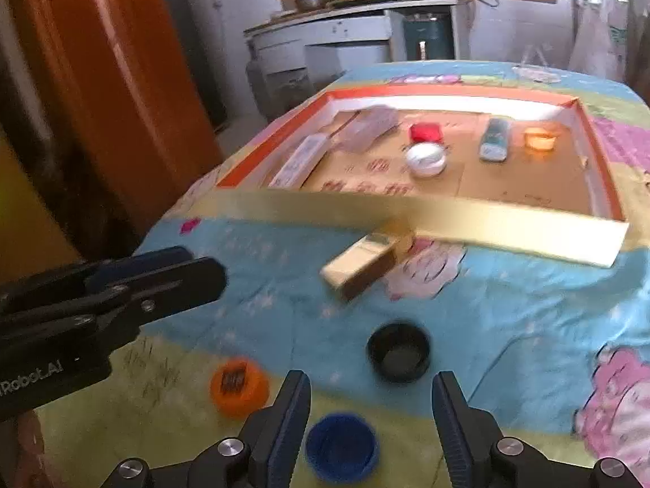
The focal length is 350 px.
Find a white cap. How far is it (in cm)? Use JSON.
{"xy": [425, 158], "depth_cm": 25.9}
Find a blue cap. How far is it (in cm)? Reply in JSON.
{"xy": [340, 444], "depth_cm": 13.9}
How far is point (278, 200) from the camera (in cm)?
24.1
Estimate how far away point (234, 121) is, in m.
2.522
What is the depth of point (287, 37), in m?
1.515
